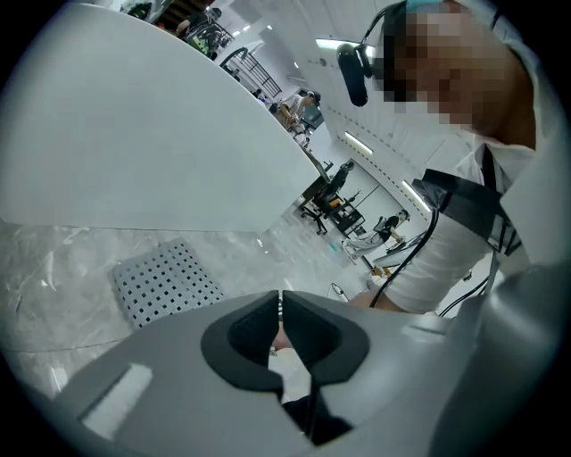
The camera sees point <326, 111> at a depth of 368.9 centimeters.
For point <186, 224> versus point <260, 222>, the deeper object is point <260, 222>.
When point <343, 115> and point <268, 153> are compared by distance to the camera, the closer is point <268, 153>.
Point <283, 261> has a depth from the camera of 92.5 centimeters.
